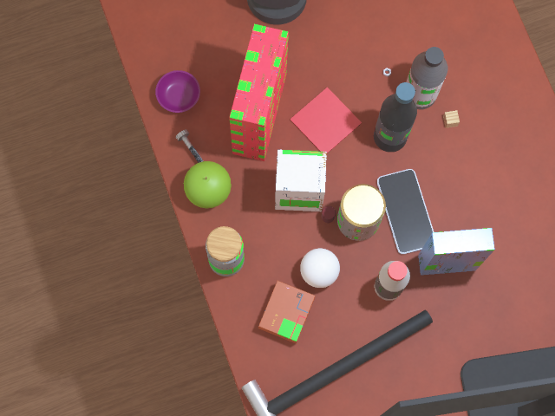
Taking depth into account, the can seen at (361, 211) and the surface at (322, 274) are 0.12 meters apart.
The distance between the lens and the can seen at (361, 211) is 1.92 meters.
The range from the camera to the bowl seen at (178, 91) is 2.08 meters.
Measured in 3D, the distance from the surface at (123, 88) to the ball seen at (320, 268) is 0.97 meters.
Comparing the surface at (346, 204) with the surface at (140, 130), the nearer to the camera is the surface at (346, 204).
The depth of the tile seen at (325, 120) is 2.07 meters.
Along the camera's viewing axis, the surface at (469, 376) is 1.95 meters out.
